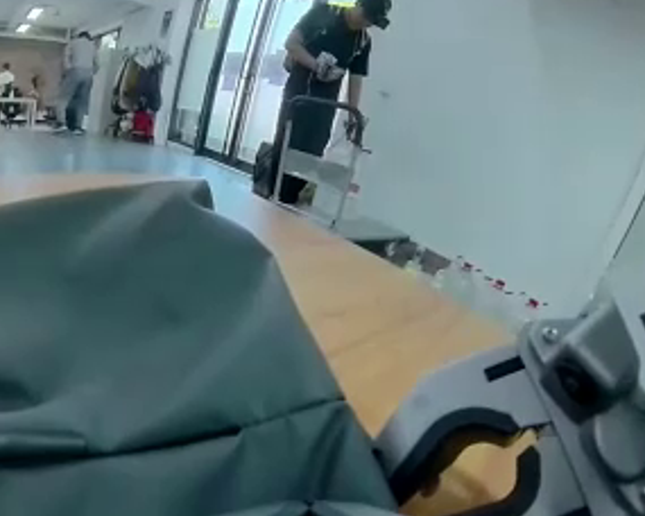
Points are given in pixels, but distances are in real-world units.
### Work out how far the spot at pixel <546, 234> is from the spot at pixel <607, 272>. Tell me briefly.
It comes to 1.6 feet.

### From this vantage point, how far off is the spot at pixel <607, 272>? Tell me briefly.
Estimated at 6.4 feet.

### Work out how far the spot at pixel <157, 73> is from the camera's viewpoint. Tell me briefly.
I'd estimate 15.5 feet.

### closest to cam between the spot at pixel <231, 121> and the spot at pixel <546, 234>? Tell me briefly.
The spot at pixel <546, 234> is closer to the camera.

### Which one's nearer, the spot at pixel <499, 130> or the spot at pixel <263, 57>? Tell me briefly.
The spot at pixel <499, 130> is closer to the camera.

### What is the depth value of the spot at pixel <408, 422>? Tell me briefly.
The camera is 0.4 feet from the spot at pixel <408, 422>.

